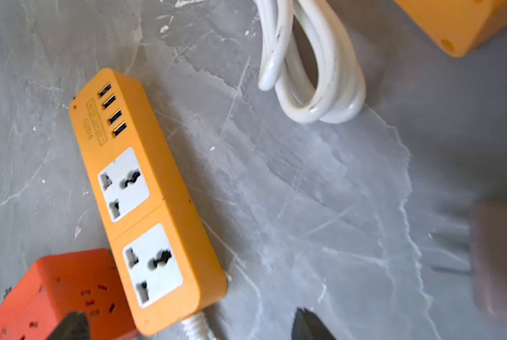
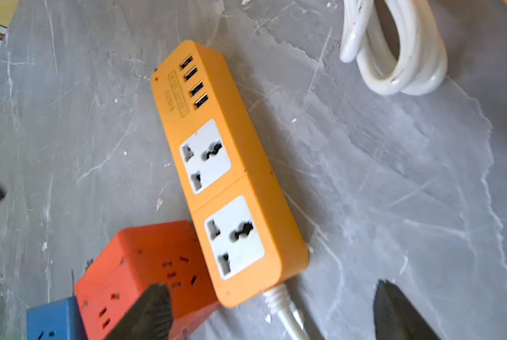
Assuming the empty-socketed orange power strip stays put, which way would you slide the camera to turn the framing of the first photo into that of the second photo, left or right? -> left
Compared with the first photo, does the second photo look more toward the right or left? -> left
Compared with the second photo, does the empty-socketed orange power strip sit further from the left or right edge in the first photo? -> right
